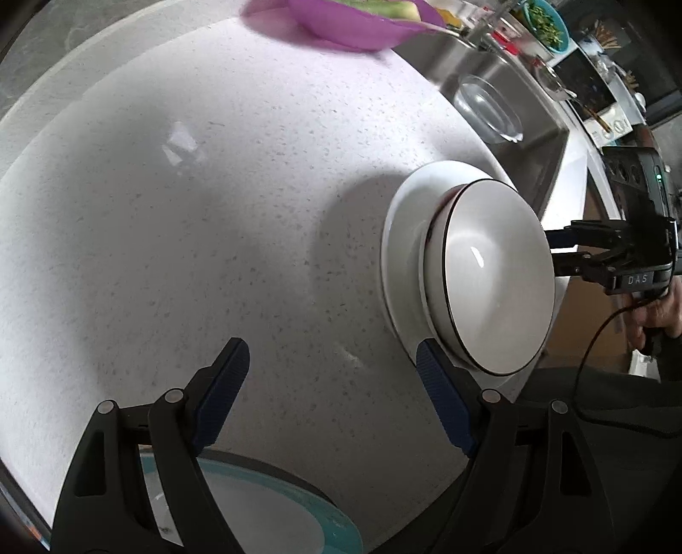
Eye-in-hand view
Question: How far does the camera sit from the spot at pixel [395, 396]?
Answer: Approximately 22.6 centimetres.

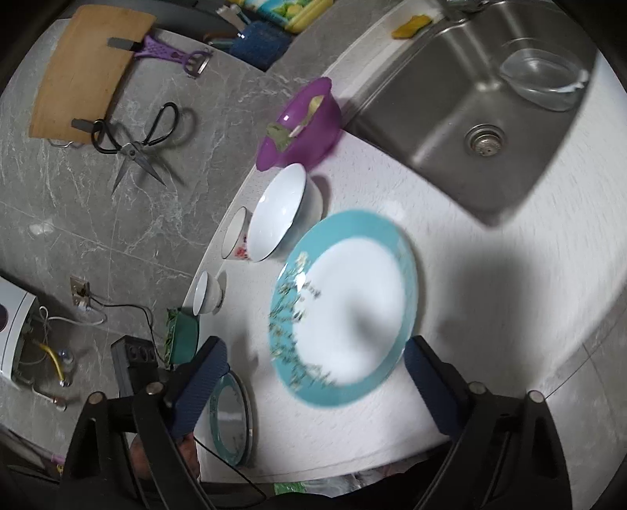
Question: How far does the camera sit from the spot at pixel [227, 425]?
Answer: Approximately 40.4 centimetres.

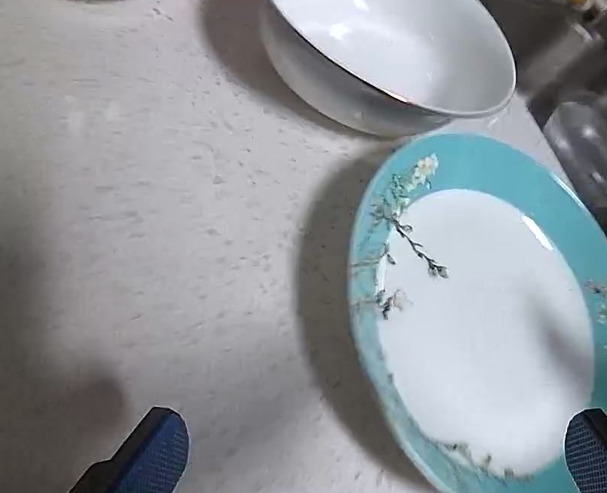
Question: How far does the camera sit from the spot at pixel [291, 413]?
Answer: Approximately 13.5 centimetres.

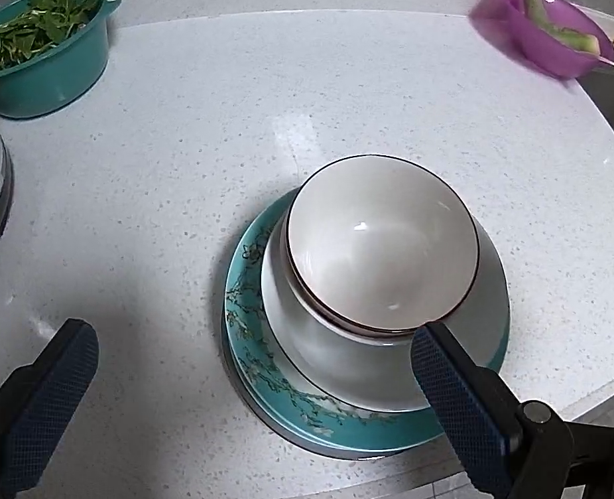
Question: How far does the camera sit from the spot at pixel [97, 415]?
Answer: Approximately 22.3 centimetres.

